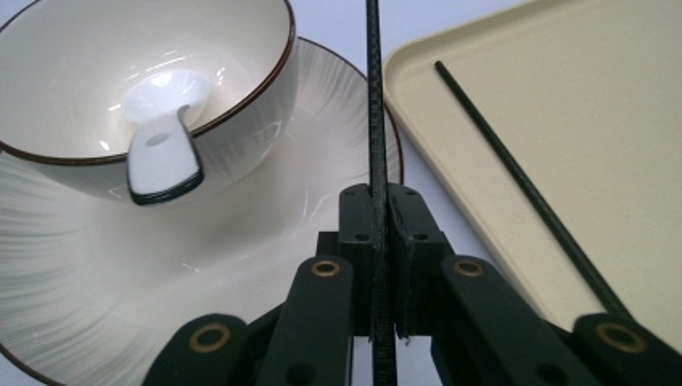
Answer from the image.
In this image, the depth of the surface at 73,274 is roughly 0.150 metres.
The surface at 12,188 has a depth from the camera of 0.156 metres.
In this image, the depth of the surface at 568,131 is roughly 0.190 metres.
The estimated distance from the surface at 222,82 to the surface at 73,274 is 0.110 metres.
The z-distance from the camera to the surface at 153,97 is 0.168 metres.
